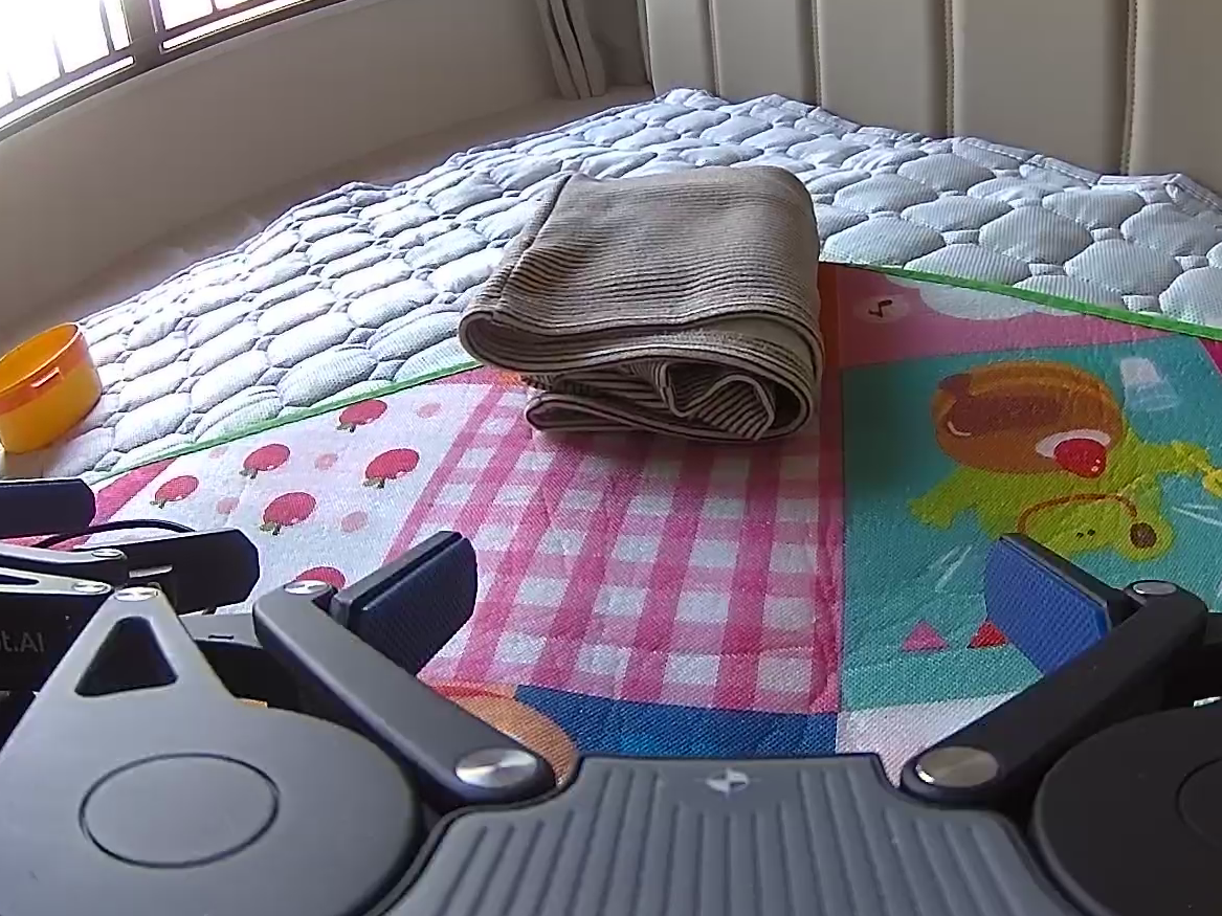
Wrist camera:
> teleop here, will the beige ribbed garment fit between the pads at 3in open?
Nope.
> Depth to the white quilted mattress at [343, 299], please. I need it in inches. Tell me briefly.
22.2in from the camera.
